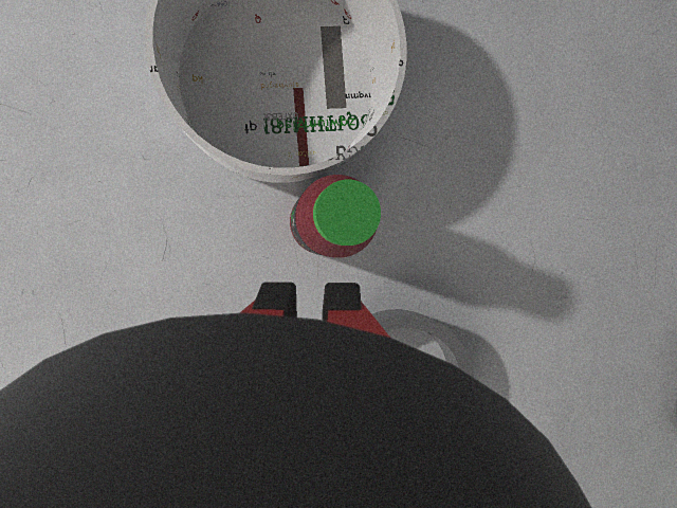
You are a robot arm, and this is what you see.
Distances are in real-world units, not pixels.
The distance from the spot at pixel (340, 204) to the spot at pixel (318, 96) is 12.6 cm.
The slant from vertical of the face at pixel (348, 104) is 90°.
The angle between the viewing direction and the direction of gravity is 9°.
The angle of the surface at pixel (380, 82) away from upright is 4°.
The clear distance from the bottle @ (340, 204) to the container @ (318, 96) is 0.5 cm.
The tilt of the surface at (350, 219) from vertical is 90°.
